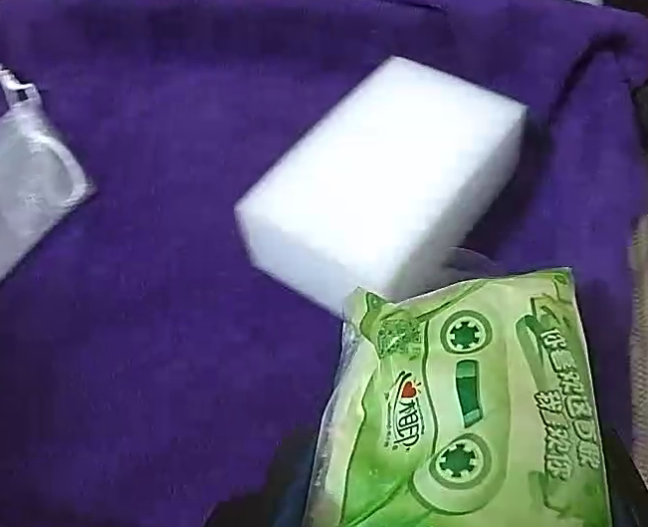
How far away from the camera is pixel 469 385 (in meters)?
0.10

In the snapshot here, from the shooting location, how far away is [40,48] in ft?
0.81

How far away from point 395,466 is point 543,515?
2.6cm

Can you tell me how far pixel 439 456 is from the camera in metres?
0.10

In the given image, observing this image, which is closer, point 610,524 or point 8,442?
point 610,524

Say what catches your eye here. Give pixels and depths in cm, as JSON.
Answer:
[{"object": "tissue pack", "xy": [462, 455], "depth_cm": 9.5}]

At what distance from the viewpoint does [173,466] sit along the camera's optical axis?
0.530 ft

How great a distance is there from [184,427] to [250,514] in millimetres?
84

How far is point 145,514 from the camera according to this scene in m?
0.15

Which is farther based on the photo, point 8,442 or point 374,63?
point 374,63

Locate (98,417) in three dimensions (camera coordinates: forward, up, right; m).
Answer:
(0.171, -0.044, -0.069)

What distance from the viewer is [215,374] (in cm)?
17.5

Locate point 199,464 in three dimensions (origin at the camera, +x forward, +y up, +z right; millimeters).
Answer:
(161, -54, -36)

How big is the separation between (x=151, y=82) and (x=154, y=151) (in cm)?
3.9

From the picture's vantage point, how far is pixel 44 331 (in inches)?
7.39

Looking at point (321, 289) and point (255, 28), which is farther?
point (255, 28)

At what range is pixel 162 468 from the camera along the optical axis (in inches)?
6.35
